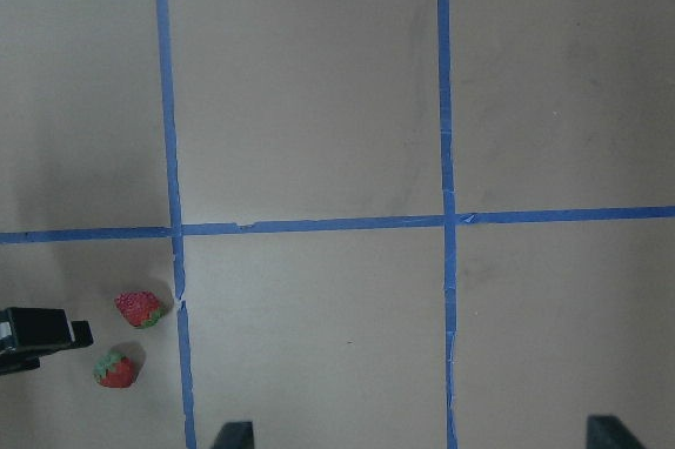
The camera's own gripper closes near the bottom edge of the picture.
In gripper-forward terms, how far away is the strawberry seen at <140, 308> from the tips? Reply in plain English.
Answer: To be level with the strawberry seen at <140, 308>, the gripper must still advance 30.3 centimetres.
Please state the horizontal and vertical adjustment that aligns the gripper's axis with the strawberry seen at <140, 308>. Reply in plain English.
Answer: The alignment correction needed for the strawberry seen at <140, 308> in gripper coordinates is 21.7 centimetres to the left and 3.7 centimetres down.
